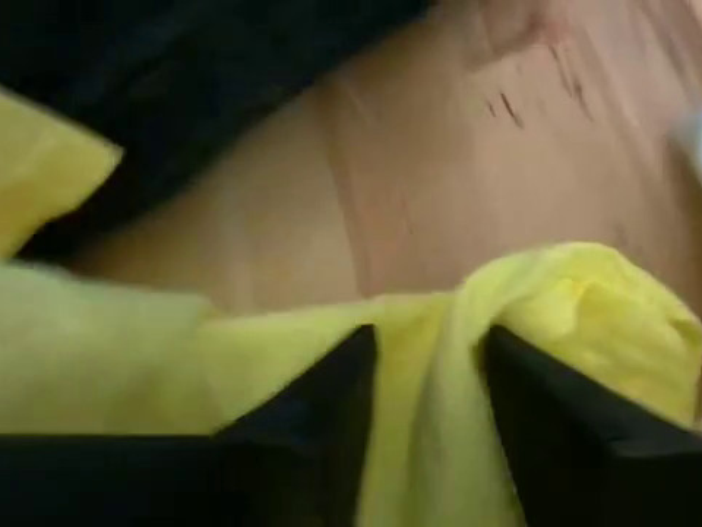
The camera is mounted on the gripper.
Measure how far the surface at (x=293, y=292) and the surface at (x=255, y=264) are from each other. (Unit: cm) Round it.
2 cm.
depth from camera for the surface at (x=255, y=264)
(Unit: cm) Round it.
18 cm.
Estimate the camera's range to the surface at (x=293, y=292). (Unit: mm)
174 mm.
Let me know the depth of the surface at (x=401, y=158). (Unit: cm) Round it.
17 cm.
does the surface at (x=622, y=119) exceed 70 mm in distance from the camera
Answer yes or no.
Yes.
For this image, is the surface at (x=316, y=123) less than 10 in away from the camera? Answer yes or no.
Yes.
